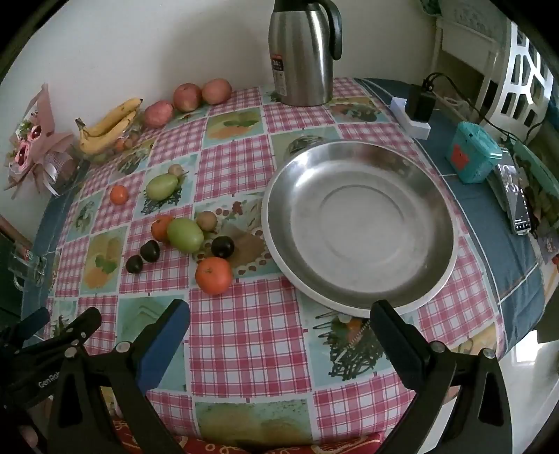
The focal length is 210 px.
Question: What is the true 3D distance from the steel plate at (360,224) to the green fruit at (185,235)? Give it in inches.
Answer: Around 8.0 inches.

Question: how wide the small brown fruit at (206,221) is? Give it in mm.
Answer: About 28 millimetres across.

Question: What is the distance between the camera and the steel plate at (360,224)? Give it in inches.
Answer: Its depth is about 9.5 inches.

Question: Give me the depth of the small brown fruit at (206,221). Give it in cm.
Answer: It's 24.5 centimetres away.

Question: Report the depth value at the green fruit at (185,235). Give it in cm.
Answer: Around 22.5 centimetres.

